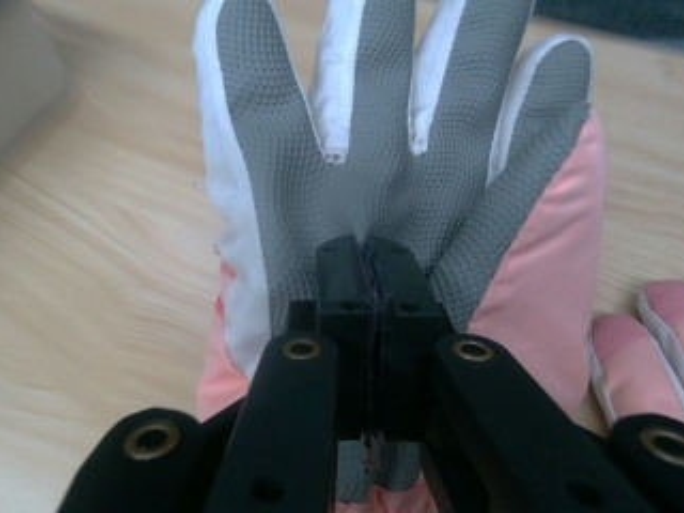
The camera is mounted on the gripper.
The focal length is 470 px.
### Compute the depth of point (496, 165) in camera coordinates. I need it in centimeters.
14.5 cm

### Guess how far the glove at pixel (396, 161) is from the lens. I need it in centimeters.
13.3 cm

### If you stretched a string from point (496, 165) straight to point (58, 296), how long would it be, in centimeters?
21.1 cm

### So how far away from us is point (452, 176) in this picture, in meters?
0.140 m

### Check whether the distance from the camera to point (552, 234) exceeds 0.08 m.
yes

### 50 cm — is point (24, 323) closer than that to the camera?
yes

